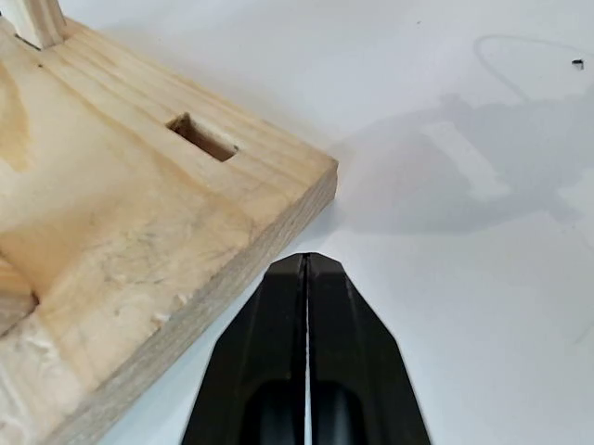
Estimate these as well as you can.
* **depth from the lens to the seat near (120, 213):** 11 cm
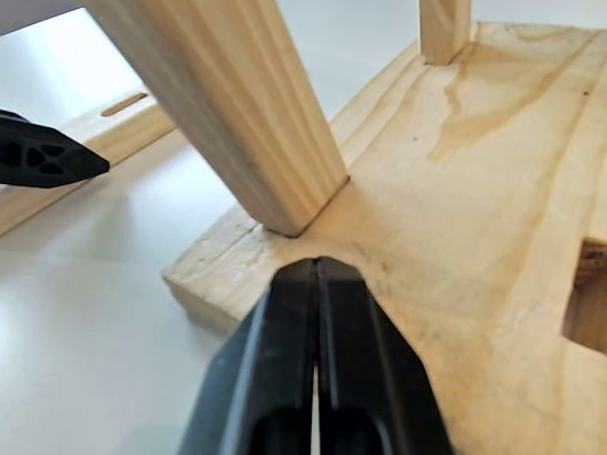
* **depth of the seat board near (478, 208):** 11 cm
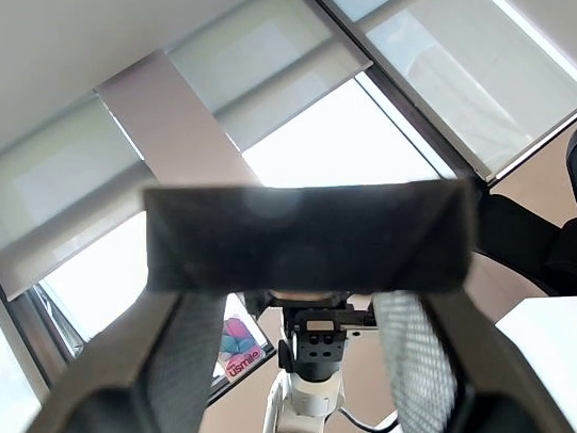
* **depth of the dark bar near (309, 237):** 6 cm
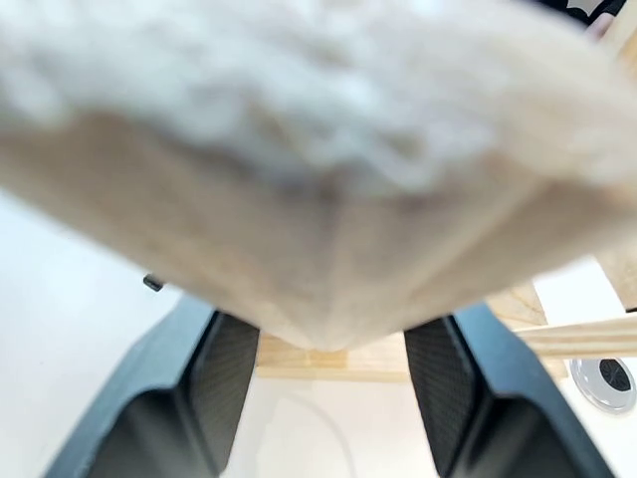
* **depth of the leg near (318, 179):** 4 cm
